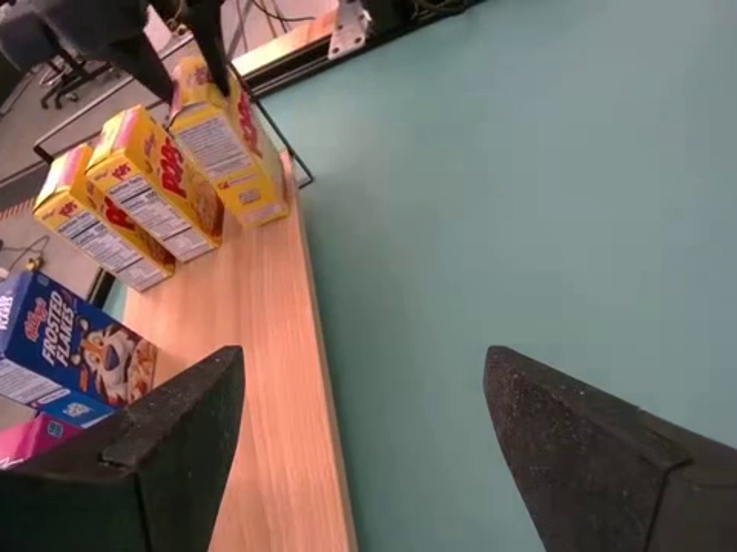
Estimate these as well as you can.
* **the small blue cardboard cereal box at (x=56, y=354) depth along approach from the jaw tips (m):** 0.189
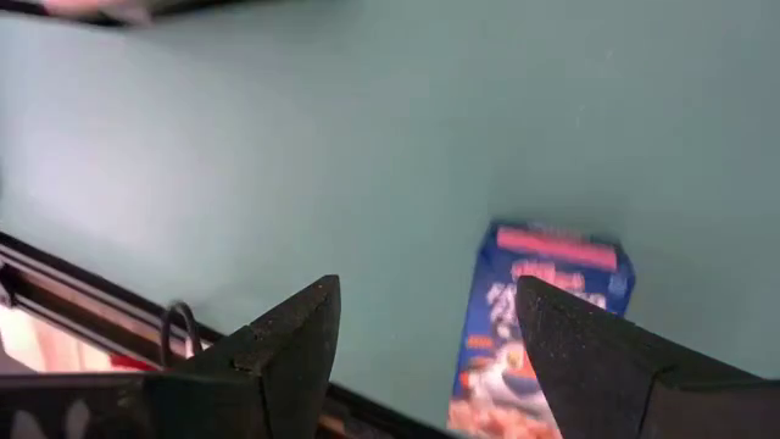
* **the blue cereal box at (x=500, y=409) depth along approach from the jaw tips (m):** 0.072
